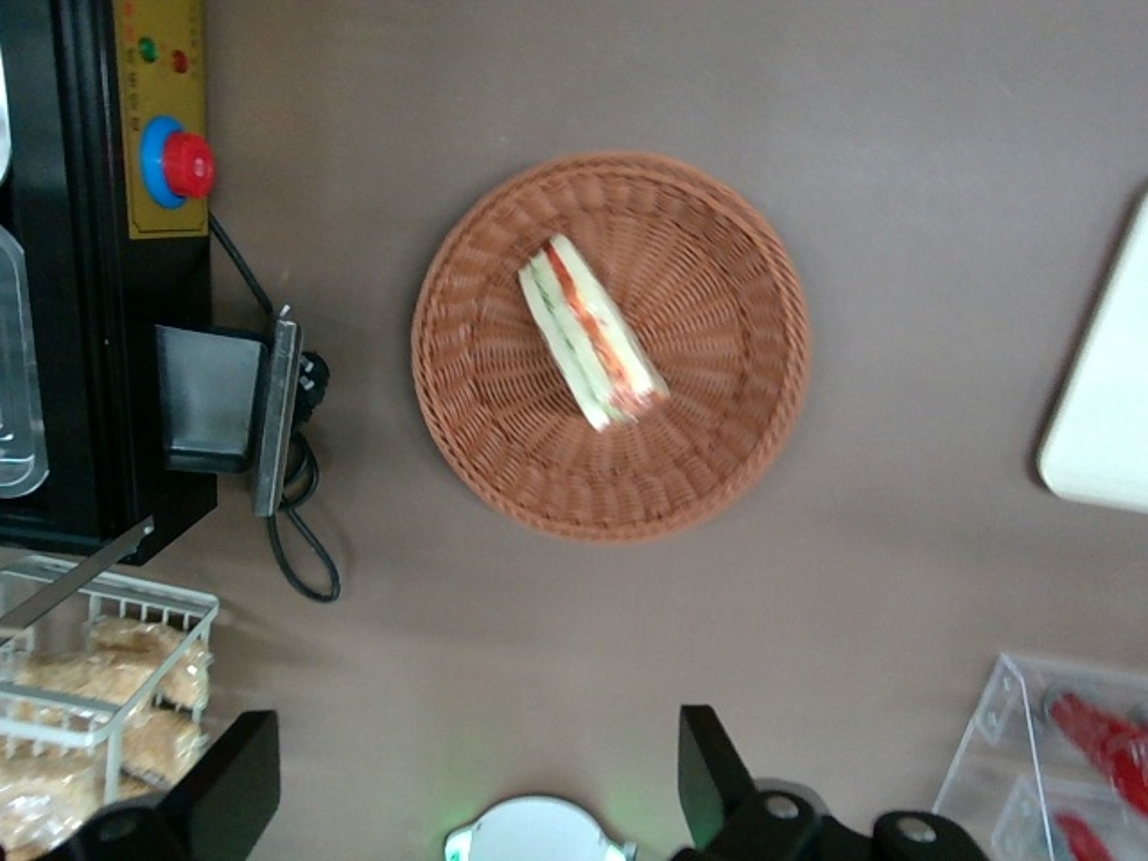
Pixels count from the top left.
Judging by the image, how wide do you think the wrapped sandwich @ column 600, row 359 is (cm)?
5.5 centimeters
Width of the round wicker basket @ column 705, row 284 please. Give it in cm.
29.2 centimeters
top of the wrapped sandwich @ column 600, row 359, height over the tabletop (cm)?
13.0 centimeters
